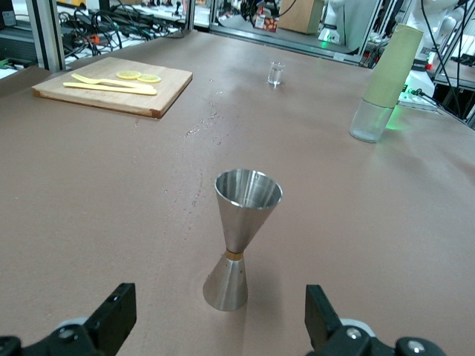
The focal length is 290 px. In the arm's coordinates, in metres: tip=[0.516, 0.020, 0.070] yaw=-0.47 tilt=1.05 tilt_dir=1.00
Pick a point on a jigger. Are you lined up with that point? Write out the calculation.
Jigger: at (248, 196)
Where the gripper would land if lowered vertically: (208, 355)
Offset right in the image: about 0.017 m
Offset up in the image: about 0.073 m
Image right, in the arm's axes = (cos(yaw), sin(yaw)) = (cos(-0.47), sin(-0.47)) = (0.892, -0.453)
Image up, in the arm's axes = (-sin(yaw), cos(yaw)) = (0.453, 0.892)
Move = offset right * image right + offset up * image up = 0.017 * (0.892, -0.453) + 0.073 * (0.453, 0.892) = (0.048, 0.057) m
New position = tip + move = (0.516, 0.020) + (0.048, 0.057) = (0.564, 0.077) m
Length of the move = sqrt(0.048^2 + 0.057^2) = 0.075 m
Lined up (within 0.02 m)? 0.075 >= 0.02, so no
